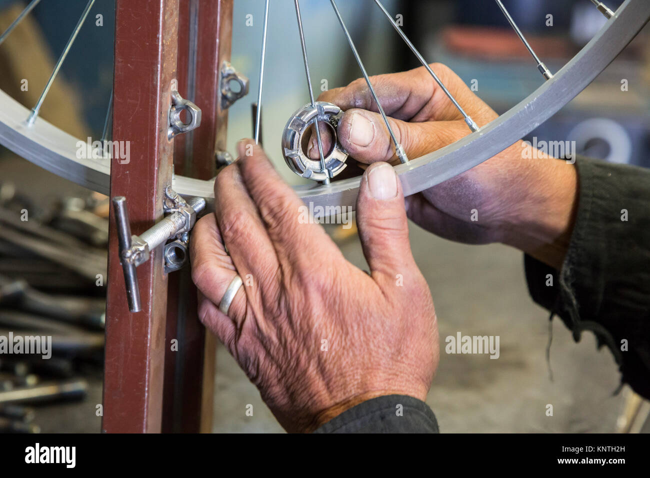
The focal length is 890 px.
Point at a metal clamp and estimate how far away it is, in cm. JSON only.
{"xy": [154, 238], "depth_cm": 45.1}
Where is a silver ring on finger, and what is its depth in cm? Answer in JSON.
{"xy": [230, 294], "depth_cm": 48.5}
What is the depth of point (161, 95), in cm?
45.2
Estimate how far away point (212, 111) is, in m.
0.545
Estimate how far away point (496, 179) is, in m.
0.598
